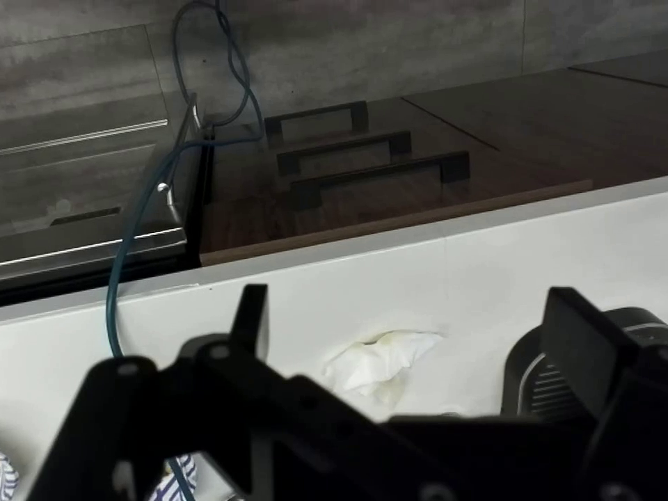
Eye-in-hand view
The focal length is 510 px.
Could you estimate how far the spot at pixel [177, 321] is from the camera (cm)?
Approximately 50.6 cm
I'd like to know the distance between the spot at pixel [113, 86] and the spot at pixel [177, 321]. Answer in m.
Approximately 0.945 m
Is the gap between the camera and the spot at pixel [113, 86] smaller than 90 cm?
No
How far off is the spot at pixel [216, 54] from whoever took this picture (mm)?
Approximately 1234 mm
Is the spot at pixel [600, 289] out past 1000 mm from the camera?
No
